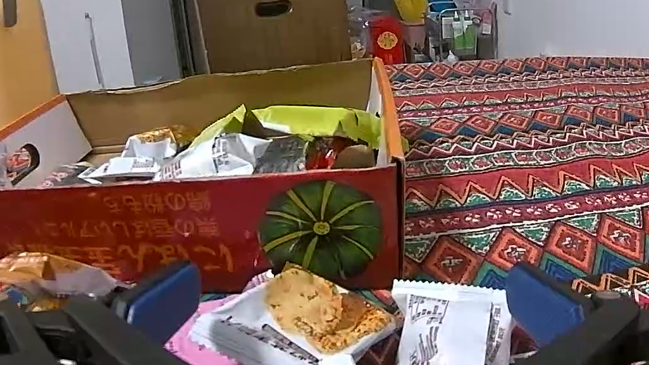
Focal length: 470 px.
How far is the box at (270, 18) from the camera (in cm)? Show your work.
Physical size ≈ 37.7 cm
Edges: (201, 26), (346, 10)
Apparent size = √((346 − 201)² + (26 − 10)²) = 146 px
Depth = focal length × physical size ÷ apparent size = 470 × 37.7 ÷ 146 = 121.4 cm
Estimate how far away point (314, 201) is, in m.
0.211
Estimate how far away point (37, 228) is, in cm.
21.9
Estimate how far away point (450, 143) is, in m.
0.402
